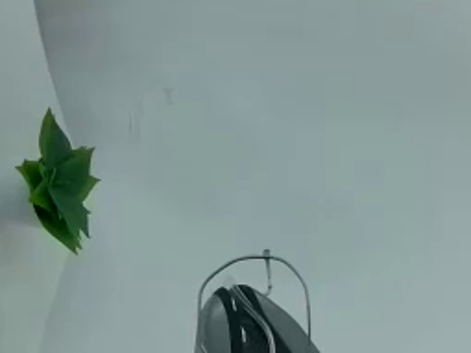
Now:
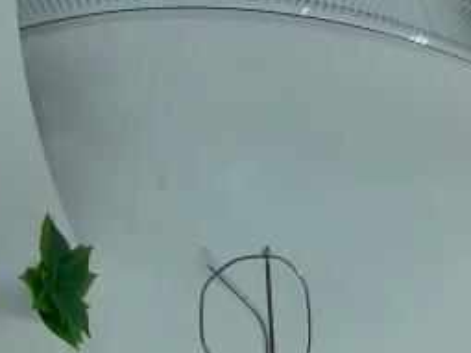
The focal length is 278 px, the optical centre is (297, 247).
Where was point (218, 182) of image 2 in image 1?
[227, 97]
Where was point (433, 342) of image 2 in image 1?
[432, 283]
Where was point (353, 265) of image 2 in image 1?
[361, 194]
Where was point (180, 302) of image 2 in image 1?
[181, 218]
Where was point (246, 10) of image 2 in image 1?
out of view
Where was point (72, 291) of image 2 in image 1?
[72, 191]
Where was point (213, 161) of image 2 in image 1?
[223, 76]
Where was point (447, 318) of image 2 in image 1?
[449, 262]
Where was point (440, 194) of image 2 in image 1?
[456, 136]
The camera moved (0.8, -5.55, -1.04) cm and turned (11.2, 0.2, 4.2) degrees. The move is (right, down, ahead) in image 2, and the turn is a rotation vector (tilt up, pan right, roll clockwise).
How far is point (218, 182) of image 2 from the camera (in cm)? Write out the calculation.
In image 1: (227, 97)
Lens distortion: too large to triangulate
Estimated depth: about 66.8 cm
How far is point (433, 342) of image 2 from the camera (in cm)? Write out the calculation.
In image 1: (432, 283)
Lens distortion: too large to triangulate
Estimated depth: about 75.7 cm
